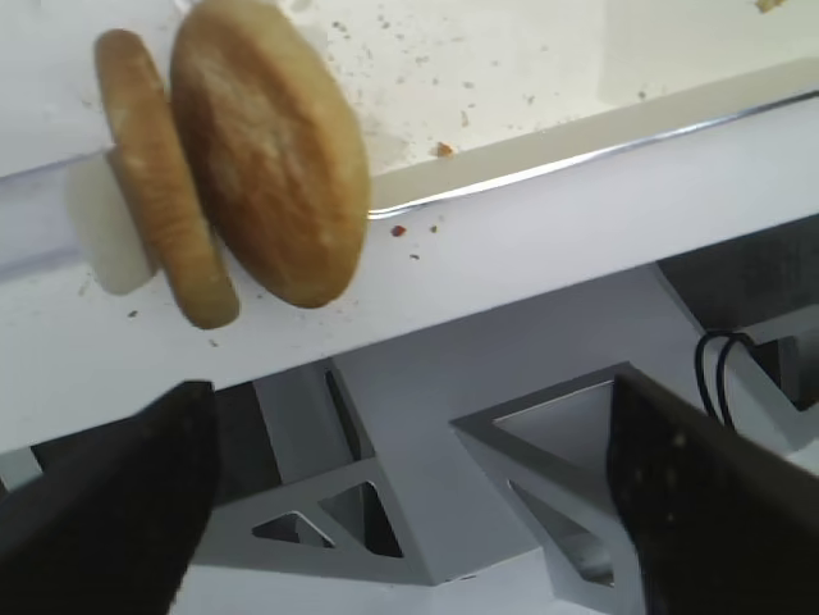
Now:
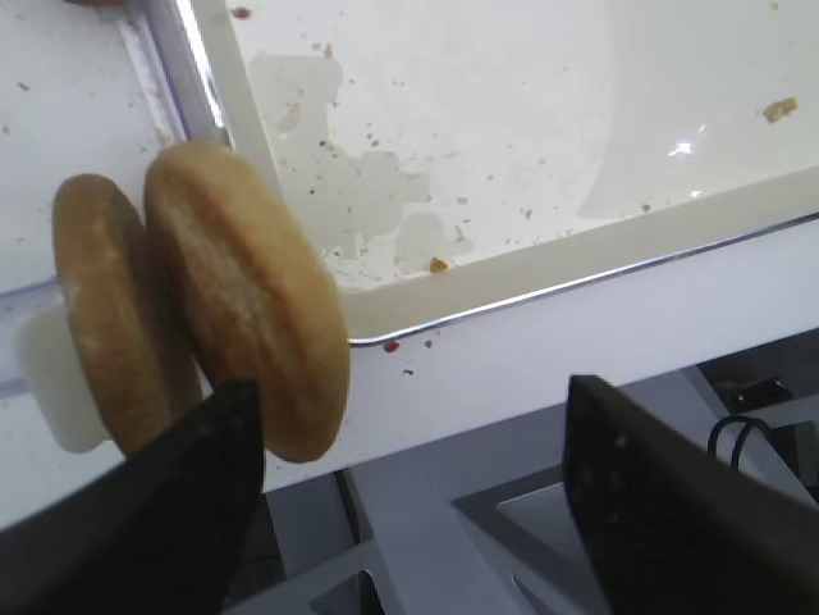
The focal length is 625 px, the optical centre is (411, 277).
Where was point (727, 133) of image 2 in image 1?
[720, 23]
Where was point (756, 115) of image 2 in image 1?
[749, 6]
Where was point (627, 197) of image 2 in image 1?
[624, 86]
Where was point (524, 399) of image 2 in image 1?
[524, 285]
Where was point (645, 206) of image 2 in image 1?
[641, 94]
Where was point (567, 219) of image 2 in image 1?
[567, 106]
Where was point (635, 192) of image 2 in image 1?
[632, 80]
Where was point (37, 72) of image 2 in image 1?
out of view
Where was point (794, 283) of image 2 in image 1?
[780, 175]
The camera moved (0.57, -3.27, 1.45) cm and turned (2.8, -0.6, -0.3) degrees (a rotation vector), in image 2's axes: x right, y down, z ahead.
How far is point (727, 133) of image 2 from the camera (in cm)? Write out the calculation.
In image 1: (720, 23)
Lens distortion: small
With the camera's turn undone = (720, 23) rotated by (-2.8, 0.6, 0.3) degrees = (724, 58)
Shift in y = 58 − 133 = -75 px
Pixels from centre = 58 − 277 = -219 px
Depth = (focal length × move down − pixels from centre × move ahead) ÷ shift = (625 × (-3.27) − (-219) × 1.45) ÷ (-75) = (-2043.75 − (-317.55)) ÷ (-75) = -1726.2 ÷ (-75) = 23.0 cm
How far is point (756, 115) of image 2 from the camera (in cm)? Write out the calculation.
In image 1: (749, 6)
Lens distortion: small
With the camera's turn undone = (749, 6) rotated by (-2.8, 0.6, 0.3) degrees = (752, 42)
Shift in y = 42 − 115 = -73 px
Pixels from centre = 42 − 277 = -235 px
Depth = (focal length × move down − pixels from centre × move ahead) ÷ shift = (625 × (-3.27) − (-235) × 1.45) ÷ (-73) = (-2043.75 − (-340.75)) ÷ (-73) = -1703 ÷ (-73) = 23.3 cm
